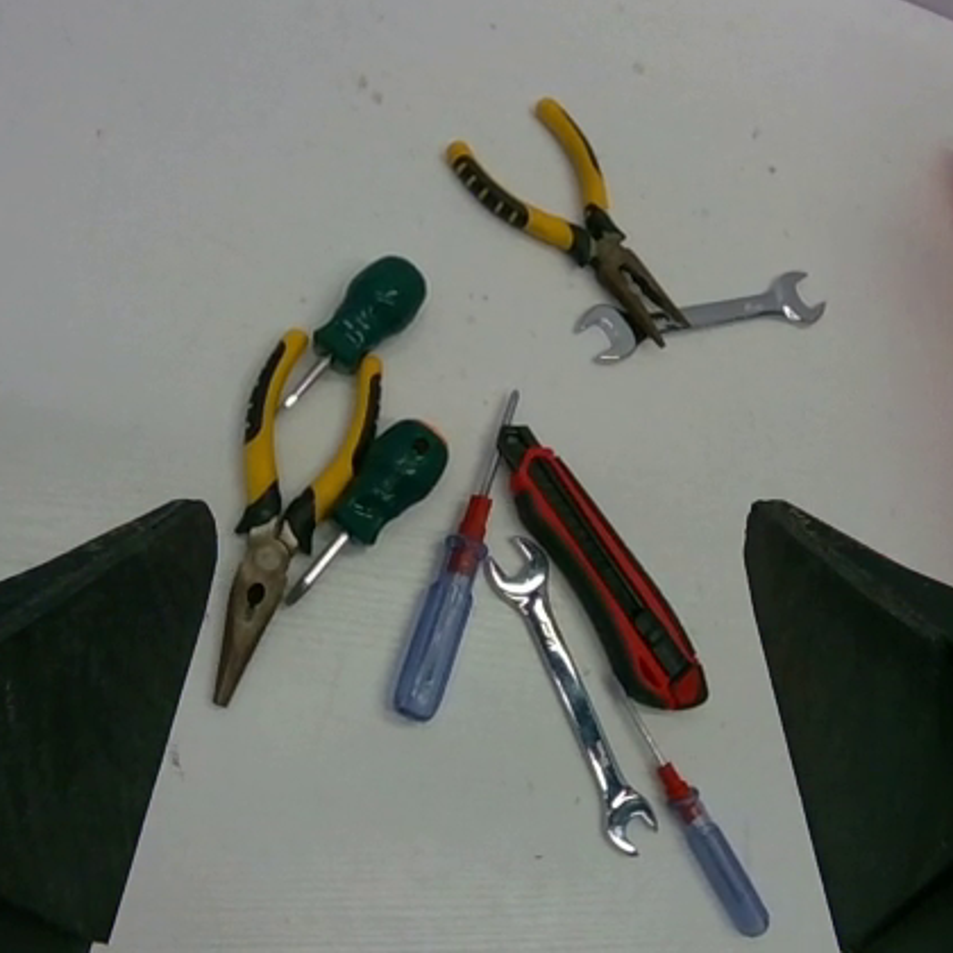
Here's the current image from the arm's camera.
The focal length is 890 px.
Which way does the yellow pliers at column 593, row 239 slide in the picture if it's pulled toward the small screwdriver at column 443, row 618, left or right?
Answer:
left
If the small screwdriver at column 443, row 618 stays put and the yellow pliers at column 593, row 239 is nudged so they touch, which way is the yellow pliers at column 593, row 239 nudged, right or left, as the camera sees it?
Answer:
left
